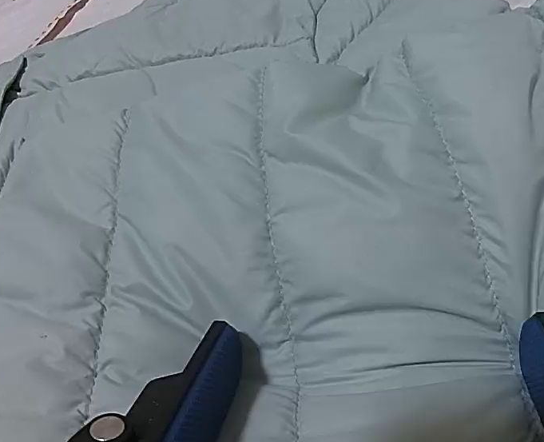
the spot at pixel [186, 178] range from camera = 5.7 inches
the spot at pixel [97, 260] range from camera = 5.4 inches
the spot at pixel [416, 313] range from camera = 4.1 inches
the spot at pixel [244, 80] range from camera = 6.5 inches
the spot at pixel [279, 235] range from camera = 4.9 inches
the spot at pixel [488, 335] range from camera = 3.8 inches
